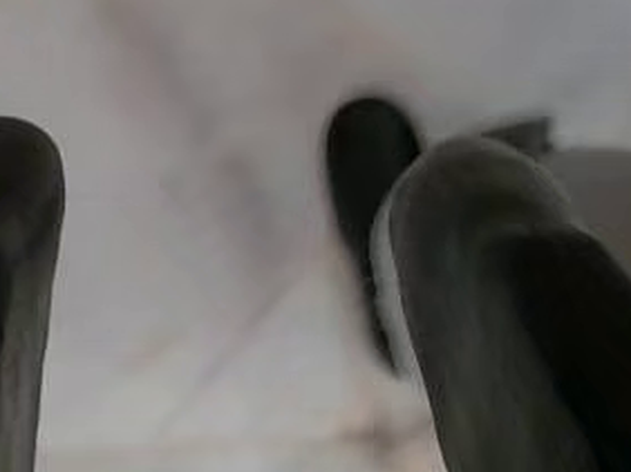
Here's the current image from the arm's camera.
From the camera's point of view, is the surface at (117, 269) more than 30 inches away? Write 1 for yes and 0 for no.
0

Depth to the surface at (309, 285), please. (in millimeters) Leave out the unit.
648

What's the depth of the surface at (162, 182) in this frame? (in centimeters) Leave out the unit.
64

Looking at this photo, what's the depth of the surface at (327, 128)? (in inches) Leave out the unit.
25

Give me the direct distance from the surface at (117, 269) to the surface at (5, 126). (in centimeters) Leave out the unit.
56

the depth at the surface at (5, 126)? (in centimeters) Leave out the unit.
10

